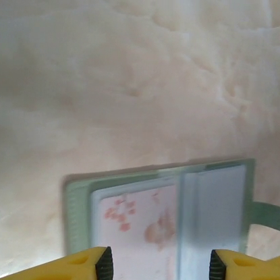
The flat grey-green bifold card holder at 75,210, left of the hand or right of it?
left
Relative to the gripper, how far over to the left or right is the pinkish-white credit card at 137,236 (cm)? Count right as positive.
-1.5
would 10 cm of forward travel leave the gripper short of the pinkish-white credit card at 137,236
no
